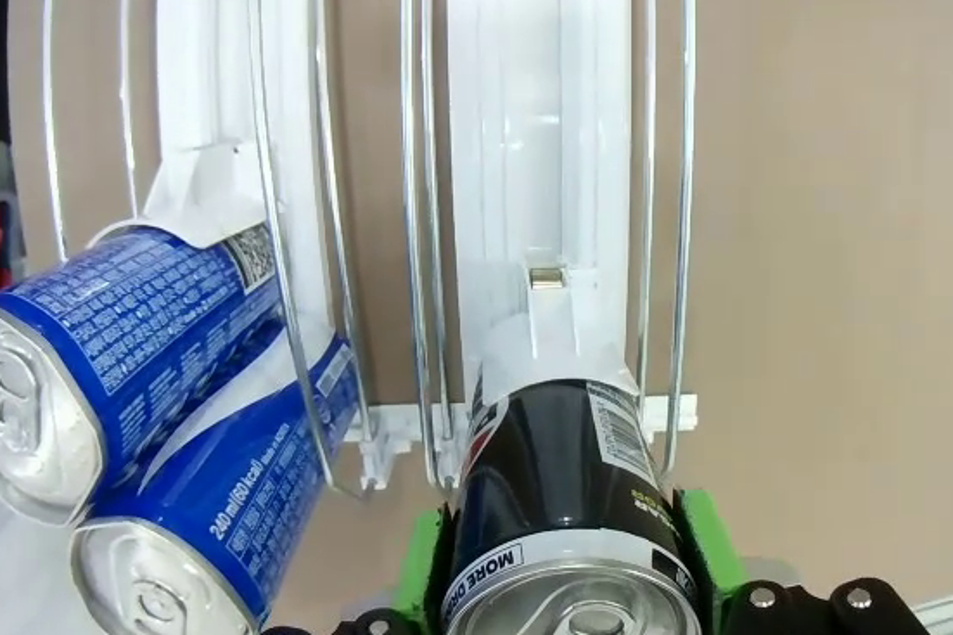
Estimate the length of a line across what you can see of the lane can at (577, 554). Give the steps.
True size ≈ 4.4 cm
Endpoints: (453, 562), (678, 549)
Apparent size = √((678 − 453)² + (562 − 549)²) = 225 px
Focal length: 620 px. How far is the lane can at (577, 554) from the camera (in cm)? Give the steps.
Distance = focal length × true size ÷ apparent size = 620 × 4.4 ÷ 225 = 12.1 cm
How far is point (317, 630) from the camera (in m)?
0.30
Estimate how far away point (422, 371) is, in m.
0.24
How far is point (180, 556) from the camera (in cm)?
11.2
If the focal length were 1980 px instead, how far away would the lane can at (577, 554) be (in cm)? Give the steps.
Distance = focal length × true size ÷ apparent size = 1980 × 4.4 ÷ 225 = 38.7 cm
